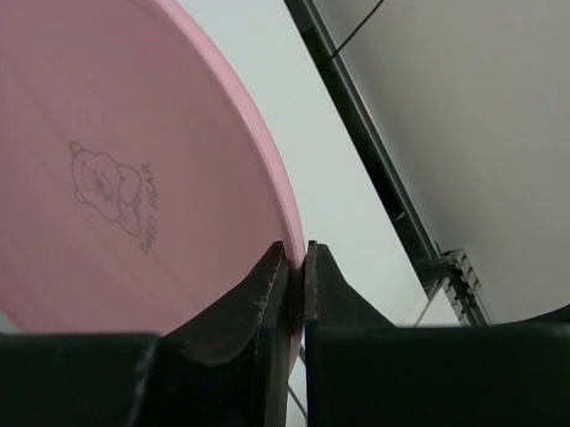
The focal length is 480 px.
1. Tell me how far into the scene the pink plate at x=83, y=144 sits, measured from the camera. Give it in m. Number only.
0.175
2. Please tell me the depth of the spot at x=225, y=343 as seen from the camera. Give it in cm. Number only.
7.4
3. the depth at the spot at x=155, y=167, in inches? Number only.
6.4
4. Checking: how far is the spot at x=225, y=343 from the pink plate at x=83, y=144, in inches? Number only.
5.0
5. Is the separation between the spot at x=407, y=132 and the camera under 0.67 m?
No.
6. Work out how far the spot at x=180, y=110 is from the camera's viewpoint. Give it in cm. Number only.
14.7
